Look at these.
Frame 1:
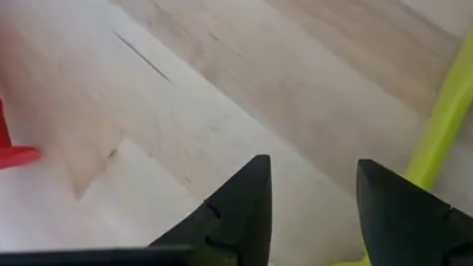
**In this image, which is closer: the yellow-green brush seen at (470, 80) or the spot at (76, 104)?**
yellow-green brush seen at (470, 80)

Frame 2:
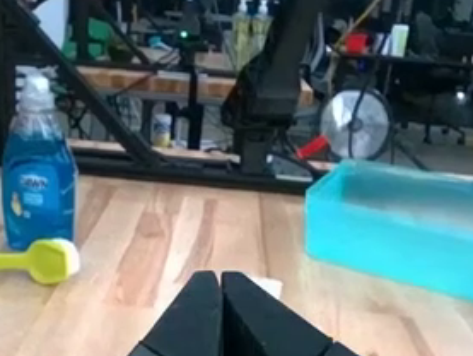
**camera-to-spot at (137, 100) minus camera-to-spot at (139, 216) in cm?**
127.3

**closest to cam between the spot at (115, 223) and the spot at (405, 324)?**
spot at (405, 324)

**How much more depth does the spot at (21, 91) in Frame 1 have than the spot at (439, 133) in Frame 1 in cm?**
7.9

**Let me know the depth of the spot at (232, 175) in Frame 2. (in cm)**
78.0

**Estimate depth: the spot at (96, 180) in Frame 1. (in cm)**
20.0

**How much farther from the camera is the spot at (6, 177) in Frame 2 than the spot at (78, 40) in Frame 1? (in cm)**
30.8

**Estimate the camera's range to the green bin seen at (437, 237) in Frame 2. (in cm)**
52.6

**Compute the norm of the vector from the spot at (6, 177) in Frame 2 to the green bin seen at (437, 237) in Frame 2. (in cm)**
40.5

